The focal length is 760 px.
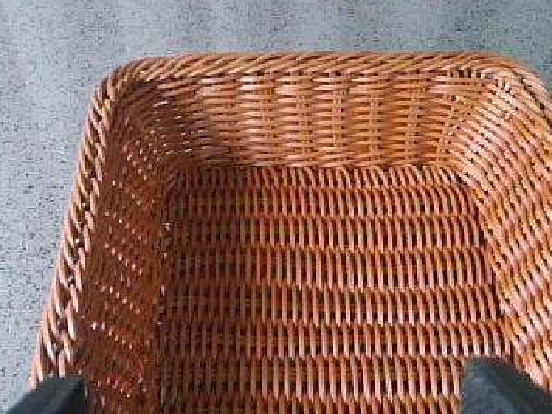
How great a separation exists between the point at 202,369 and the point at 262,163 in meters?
0.137

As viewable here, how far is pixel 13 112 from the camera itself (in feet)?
1.620

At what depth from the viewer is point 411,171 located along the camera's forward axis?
439 mm

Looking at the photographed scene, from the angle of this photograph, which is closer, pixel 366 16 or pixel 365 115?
pixel 365 115

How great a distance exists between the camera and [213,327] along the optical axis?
370 mm

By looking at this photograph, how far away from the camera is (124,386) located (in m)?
0.329

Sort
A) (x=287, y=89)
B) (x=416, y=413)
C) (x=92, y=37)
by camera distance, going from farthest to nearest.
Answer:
(x=92, y=37) > (x=287, y=89) > (x=416, y=413)

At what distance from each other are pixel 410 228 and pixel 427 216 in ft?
0.044

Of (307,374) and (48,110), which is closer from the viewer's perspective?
(307,374)

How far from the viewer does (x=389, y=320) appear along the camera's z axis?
14.70 inches

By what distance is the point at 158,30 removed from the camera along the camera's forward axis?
556 millimetres

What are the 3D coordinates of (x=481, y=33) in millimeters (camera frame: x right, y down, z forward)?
(150, -127, 556)

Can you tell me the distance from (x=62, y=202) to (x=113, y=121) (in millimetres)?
71

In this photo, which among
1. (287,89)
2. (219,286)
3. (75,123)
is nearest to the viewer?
(219,286)

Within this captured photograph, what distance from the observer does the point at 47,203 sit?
44.0cm

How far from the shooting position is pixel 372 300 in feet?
1.254

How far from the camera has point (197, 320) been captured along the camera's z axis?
372 millimetres

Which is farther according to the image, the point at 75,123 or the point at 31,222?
the point at 75,123

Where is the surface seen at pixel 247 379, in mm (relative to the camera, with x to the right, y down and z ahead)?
(-13, 80, 352)

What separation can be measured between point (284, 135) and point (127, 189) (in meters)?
0.098

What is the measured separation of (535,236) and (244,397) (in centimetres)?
16.0

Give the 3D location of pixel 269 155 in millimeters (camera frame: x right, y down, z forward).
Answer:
(-4, -30, 441)

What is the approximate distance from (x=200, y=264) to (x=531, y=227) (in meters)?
0.168
